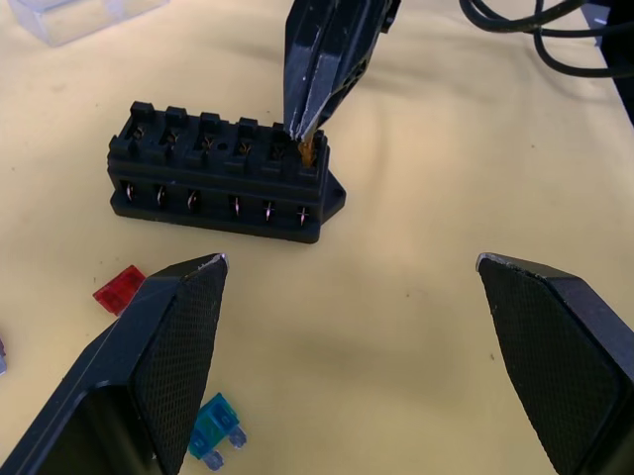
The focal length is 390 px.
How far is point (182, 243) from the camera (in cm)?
18.5
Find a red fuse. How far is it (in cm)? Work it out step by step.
Pixel: (117, 292)
Edge pixels: (104, 306), (139, 271)
Span in the image = sqrt((139 - 104)**2 + (306 - 271)**2) = 49 px
True span ~ 1.9 cm
Distance = focal length * true span / span in the image = 390 * 1.9 / 49 = 15.1 cm
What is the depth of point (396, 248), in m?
0.186
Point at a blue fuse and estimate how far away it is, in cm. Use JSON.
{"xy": [216, 421], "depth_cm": 12.9}
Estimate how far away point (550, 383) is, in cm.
7.2
